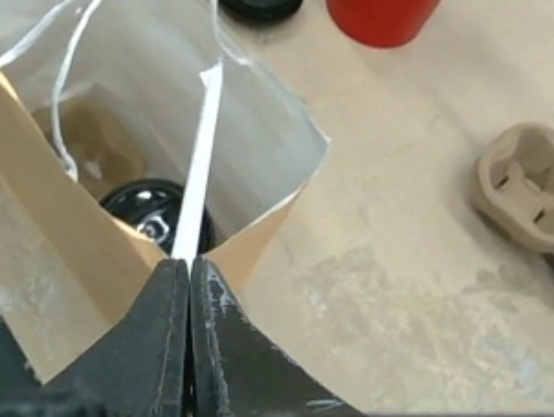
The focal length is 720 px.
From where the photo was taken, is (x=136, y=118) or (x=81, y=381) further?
(x=136, y=118)

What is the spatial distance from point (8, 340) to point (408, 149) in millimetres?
401

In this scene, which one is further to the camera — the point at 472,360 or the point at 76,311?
the point at 472,360

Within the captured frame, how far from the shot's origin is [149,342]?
0.317 ft

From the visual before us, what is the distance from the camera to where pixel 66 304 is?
1.896 ft

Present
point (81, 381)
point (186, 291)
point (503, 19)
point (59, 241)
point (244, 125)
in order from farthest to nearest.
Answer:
point (503, 19) → point (59, 241) → point (244, 125) → point (186, 291) → point (81, 381)

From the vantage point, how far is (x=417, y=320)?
2.107ft

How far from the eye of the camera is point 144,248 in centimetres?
33.7

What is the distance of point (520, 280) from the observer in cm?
67.9

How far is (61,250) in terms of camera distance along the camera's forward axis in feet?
1.792

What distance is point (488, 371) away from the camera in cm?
64.1

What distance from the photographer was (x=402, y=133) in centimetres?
71.0

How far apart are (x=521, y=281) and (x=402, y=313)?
0.395 ft

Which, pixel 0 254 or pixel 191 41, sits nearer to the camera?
pixel 191 41

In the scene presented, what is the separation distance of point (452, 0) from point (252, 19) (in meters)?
0.233

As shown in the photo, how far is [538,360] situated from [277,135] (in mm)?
372

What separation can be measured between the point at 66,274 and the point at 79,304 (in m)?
0.027

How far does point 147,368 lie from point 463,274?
610 mm

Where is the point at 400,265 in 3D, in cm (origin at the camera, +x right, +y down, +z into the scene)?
(10.8, 5.0, 65.8)

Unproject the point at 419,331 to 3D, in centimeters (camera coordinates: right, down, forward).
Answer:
(12.0, 10.5, 63.9)

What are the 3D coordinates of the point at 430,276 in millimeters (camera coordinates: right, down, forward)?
(134, 60, 661)

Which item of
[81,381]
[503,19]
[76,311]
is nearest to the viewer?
[81,381]

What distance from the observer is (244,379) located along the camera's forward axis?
85 millimetres
